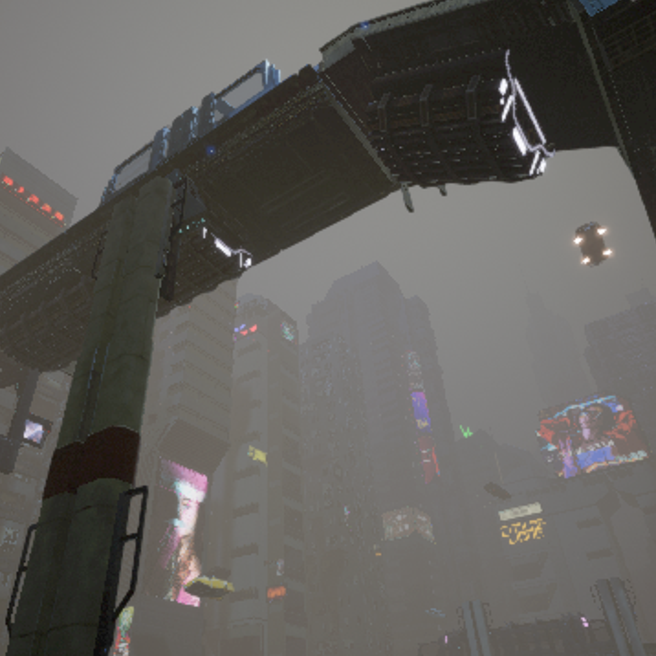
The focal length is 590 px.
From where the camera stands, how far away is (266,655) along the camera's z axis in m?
81.9

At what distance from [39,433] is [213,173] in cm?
1857

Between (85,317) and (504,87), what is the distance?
57.6ft

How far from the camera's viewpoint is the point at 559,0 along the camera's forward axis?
12.9m

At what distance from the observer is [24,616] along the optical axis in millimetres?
10738

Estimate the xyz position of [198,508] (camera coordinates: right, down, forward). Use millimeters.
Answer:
(-15803, 21376, 70799)

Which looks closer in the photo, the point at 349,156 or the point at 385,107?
the point at 385,107

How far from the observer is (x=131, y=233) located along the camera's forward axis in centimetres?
1582

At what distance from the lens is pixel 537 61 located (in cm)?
1440

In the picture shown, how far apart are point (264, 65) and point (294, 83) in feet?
10.2

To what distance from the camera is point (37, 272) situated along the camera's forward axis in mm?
22901

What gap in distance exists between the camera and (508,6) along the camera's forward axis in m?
13.5

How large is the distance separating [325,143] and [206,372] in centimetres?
5875

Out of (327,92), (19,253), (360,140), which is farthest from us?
(19,253)

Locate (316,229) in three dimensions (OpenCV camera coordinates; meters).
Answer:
(-0.52, -3.72, 21.58)

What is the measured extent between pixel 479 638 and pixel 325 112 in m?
63.4

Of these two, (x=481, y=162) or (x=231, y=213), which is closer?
(x=481, y=162)

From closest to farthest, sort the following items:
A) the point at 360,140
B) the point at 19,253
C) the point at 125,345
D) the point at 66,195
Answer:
the point at 125,345 → the point at 360,140 → the point at 19,253 → the point at 66,195

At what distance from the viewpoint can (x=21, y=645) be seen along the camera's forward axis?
410 inches

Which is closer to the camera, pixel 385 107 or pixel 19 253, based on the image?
pixel 385 107

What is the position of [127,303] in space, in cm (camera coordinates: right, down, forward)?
(-500, -66, 1419)

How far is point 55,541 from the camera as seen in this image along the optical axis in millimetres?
11284

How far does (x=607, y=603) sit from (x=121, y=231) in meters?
60.9
